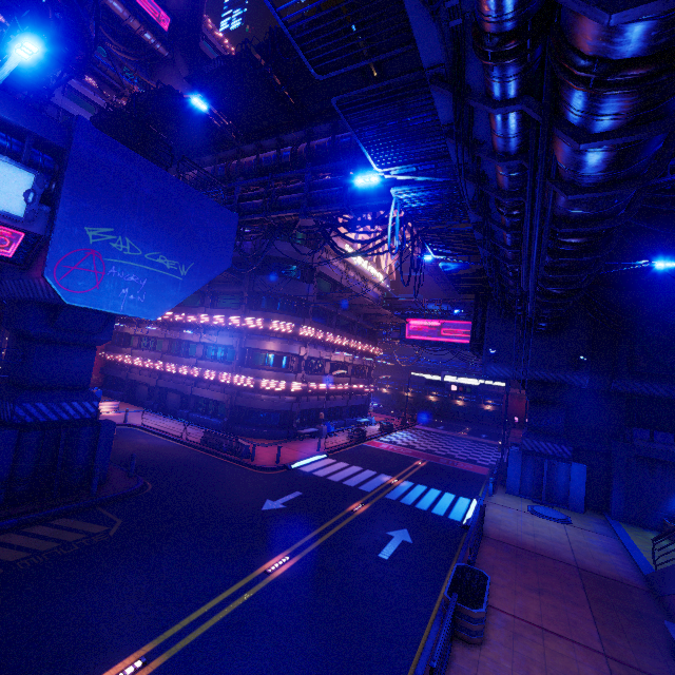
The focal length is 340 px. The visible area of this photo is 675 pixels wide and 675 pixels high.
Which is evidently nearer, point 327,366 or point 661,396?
point 661,396

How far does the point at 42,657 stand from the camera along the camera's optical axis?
6.91m

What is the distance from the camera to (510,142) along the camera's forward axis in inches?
257

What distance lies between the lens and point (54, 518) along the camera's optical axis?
1202cm

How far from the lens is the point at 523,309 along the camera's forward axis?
16.7 meters

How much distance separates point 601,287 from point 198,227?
22995mm

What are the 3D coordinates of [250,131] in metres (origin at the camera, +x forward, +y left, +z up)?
(19.05, 4.91, 11.64)

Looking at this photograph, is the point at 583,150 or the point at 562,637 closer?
the point at 583,150

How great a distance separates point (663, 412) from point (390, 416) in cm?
3549

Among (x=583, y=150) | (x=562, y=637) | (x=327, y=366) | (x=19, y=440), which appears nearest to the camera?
(x=583, y=150)

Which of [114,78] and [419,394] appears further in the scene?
[419,394]

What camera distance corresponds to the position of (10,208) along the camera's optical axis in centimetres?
986

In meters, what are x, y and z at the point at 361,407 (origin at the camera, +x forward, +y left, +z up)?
(41.59, -2.92, -8.64)

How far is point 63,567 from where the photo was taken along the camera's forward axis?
959 centimetres

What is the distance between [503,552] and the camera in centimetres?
1355

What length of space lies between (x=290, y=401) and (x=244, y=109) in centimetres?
2018

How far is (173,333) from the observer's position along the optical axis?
3095cm

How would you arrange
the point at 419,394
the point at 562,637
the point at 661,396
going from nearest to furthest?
the point at 562,637 → the point at 661,396 → the point at 419,394

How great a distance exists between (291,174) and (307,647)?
18844mm

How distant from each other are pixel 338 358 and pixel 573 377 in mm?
19989

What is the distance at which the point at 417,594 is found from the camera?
34.5 ft

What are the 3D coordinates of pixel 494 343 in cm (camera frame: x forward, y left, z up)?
(2252, -1045, -39)

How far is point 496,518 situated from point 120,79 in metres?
36.1
